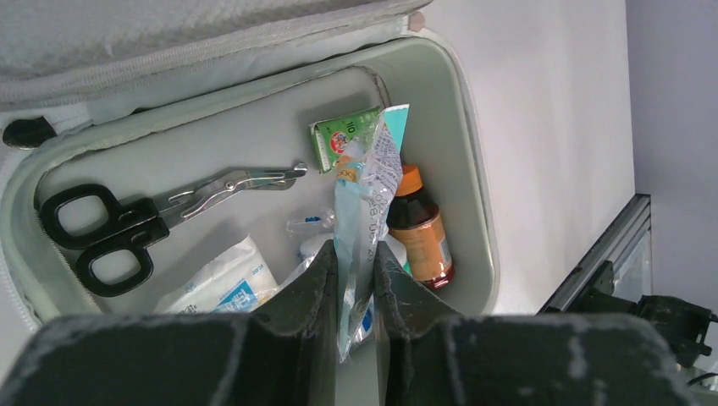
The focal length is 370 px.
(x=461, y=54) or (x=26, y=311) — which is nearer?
(x=26, y=311)

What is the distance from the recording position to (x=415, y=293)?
0.090 meters

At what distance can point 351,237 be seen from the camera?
0.419 ft

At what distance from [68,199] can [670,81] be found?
2.745 ft

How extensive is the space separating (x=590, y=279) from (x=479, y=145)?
0.482 metres

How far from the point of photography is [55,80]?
113 mm

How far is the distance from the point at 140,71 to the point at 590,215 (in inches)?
25.18

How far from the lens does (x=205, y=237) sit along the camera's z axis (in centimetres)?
22.6

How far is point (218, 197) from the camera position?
0.743 ft

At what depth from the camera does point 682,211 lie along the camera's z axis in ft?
2.317

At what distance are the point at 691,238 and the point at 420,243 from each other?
745 millimetres

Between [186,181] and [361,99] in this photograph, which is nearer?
[186,181]

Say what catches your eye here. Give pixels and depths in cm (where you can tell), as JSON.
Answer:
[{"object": "green box", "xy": [343, 139]}, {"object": "white gauze packet", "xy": [220, 279], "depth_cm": 21.9}, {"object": "amber bottle", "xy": [419, 233], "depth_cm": 28.4}]

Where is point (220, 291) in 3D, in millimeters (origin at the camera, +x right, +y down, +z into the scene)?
(-86, 52, 220)

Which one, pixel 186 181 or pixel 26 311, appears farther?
pixel 186 181

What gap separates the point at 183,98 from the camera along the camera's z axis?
149 millimetres

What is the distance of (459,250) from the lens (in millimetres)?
308

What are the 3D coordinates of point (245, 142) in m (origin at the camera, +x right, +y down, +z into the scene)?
(-0.075, -0.041, 0.236)
